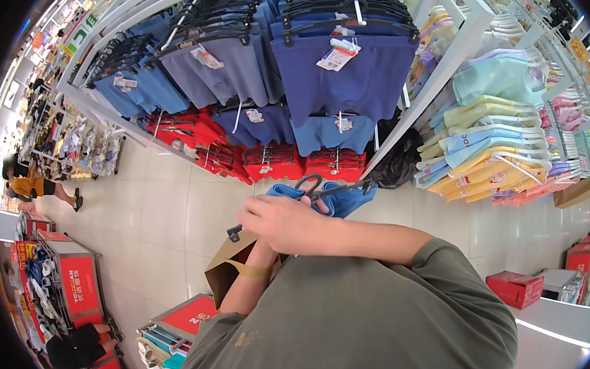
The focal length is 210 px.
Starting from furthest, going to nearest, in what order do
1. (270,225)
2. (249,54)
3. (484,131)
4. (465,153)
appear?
(465,153), (484,131), (249,54), (270,225)

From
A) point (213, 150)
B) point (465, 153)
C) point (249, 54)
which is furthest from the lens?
point (213, 150)

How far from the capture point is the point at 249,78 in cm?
49.8

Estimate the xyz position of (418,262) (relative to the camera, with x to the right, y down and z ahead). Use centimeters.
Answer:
(19.5, 12.4, 27.7)

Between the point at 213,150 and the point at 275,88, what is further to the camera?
the point at 213,150

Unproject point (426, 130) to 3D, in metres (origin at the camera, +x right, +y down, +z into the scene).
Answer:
(0.851, -0.359, 1.147)

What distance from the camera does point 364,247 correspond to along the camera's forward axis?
0.943 ft

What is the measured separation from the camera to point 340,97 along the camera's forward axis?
529 mm

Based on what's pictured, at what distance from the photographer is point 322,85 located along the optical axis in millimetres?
488

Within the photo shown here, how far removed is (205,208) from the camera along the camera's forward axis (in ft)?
5.22

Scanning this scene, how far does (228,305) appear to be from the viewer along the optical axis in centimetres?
35.4

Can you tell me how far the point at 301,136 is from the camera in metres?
0.85

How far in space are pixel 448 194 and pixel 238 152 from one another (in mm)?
1188

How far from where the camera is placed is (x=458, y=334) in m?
0.12

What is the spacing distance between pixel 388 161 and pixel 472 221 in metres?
0.96

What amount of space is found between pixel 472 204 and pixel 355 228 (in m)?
1.64

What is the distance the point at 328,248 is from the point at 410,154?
1.03m

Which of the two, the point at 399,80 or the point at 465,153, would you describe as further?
the point at 465,153

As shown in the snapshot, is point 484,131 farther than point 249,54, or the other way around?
point 484,131

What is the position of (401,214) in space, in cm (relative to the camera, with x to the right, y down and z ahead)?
(77.9, 22.1, 139.3)

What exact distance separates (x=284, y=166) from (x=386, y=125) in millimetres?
766

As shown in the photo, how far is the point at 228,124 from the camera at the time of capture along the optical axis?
806 mm

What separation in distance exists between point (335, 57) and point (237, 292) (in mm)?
519
